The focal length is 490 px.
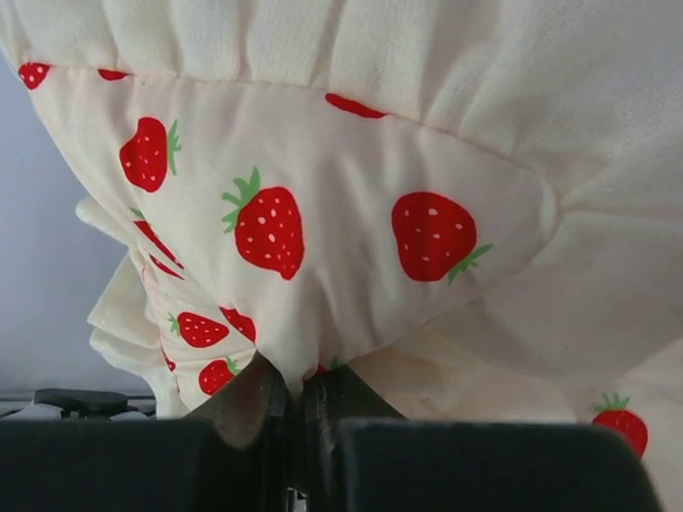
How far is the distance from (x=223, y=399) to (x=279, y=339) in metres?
0.019

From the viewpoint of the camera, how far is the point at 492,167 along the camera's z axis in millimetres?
93

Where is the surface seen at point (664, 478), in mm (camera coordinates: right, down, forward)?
(87, 60, 137)

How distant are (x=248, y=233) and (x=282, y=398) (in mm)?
34

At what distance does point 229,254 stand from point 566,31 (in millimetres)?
72

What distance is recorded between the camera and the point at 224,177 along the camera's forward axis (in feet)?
0.327

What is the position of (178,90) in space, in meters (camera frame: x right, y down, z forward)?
(-0.036, -0.036, 0.105)

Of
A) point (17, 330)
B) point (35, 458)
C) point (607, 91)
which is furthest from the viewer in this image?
point (17, 330)

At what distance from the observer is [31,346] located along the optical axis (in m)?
0.699

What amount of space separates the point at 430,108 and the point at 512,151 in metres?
0.017

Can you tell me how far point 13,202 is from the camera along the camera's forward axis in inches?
22.14

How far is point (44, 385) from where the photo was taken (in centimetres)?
75.3

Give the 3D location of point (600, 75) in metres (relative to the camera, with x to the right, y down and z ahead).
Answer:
(0.041, -0.029, 0.082)

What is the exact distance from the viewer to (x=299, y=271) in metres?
0.095

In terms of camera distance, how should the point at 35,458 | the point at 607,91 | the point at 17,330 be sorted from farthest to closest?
1. the point at 17,330
2. the point at 607,91
3. the point at 35,458

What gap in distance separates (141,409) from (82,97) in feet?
2.055

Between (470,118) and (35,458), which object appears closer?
(35,458)

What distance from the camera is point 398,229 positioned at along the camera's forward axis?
95mm

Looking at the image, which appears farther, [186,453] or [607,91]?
[607,91]

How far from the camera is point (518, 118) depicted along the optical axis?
0.088m

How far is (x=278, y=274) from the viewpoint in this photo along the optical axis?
9.7cm

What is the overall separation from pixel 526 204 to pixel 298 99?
0.048m

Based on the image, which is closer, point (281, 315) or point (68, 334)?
point (281, 315)
